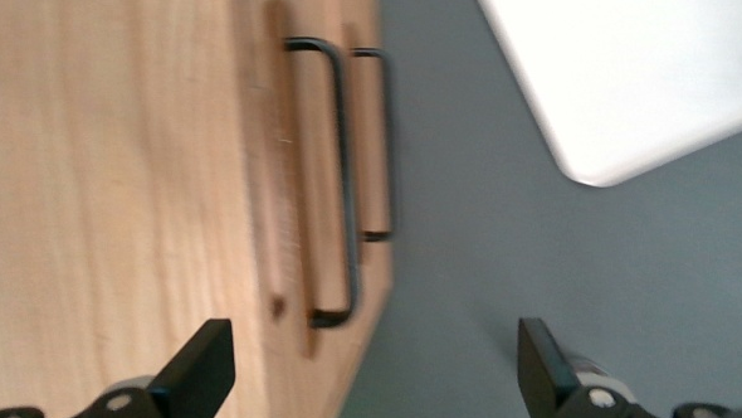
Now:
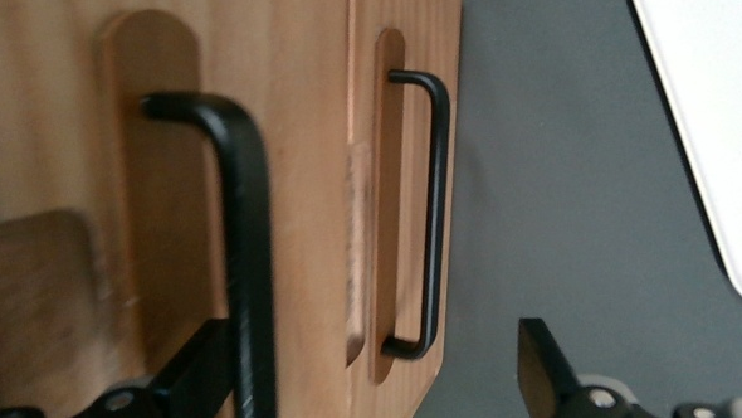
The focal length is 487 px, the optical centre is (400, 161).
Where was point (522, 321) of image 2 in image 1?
on the gripper
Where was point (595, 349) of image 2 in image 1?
[493, 243]
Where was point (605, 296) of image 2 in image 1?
[494, 204]
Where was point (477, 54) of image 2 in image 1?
[389, 50]
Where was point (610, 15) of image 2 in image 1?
[472, 17]
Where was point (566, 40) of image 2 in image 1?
[447, 36]
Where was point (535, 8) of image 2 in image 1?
[424, 16]
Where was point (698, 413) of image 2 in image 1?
on the gripper
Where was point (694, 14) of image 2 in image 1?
[520, 13]
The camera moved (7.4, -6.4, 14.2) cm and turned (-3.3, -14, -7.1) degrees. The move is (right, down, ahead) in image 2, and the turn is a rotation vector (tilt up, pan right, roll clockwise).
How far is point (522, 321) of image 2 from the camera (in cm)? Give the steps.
In image 1: it moves with the camera, so can't triangulate
Depth by eye ≈ 13.4 cm
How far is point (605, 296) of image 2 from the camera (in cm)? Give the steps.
In image 1: (494, 204)
Lens distortion: small
With the camera's turn undone = (494, 204) rotated by (3.3, 14, 7.1) degrees = (620, 198)
Disparity in y = 198 - 296 = -98 px
Pixels from centre = 198 - 161 = 37 px
Depth = (focal length * move down - pixels from centre * move ahead) / disparity = (487 * (-6.4) - 37 * 14.2) / (-98) = (-3116.8 - 525.4) / (-98) = -3642.2 / (-98) = 37.2 cm
